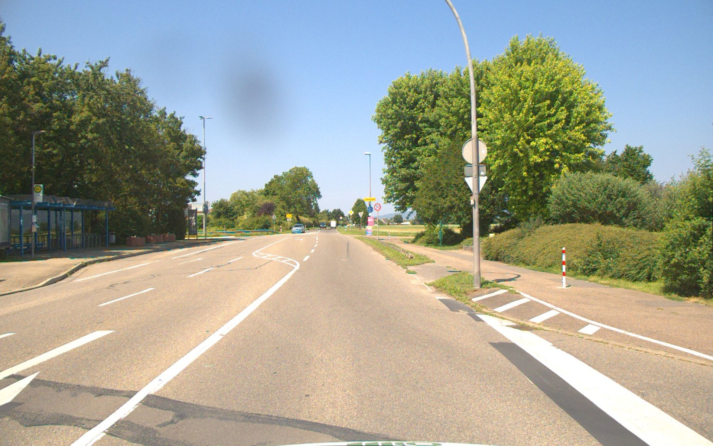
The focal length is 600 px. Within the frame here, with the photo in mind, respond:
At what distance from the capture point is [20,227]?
3002 centimetres

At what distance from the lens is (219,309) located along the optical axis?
10752mm

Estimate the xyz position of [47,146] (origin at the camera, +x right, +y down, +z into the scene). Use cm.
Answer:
(-1619, -354, 3082)

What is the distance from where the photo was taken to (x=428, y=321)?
9.75 m

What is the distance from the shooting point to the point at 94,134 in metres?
32.6

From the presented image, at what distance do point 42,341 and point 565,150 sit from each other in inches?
1330

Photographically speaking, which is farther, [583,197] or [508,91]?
[508,91]

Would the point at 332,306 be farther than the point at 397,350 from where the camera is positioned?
Yes

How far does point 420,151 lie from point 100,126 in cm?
2499

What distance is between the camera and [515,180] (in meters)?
37.6

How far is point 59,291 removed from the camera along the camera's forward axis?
47.9 ft

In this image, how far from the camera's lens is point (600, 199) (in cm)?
2359

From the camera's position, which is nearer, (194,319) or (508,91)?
(194,319)

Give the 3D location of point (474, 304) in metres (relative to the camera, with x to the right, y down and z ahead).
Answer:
(2.21, 1.60, 11.77)

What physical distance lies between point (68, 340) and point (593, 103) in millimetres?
36593

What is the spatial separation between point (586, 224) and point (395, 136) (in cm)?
3242

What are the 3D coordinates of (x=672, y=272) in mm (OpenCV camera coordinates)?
(6638, 1088, 12833)

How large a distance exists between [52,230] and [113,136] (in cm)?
705

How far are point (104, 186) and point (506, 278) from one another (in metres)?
28.0

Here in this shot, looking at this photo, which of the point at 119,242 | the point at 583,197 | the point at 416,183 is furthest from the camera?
the point at 416,183

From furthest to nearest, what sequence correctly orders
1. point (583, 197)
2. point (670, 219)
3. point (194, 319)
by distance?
point (583, 197) → point (670, 219) → point (194, 319)

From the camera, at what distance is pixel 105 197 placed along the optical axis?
38427mm

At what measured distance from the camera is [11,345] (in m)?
7.70
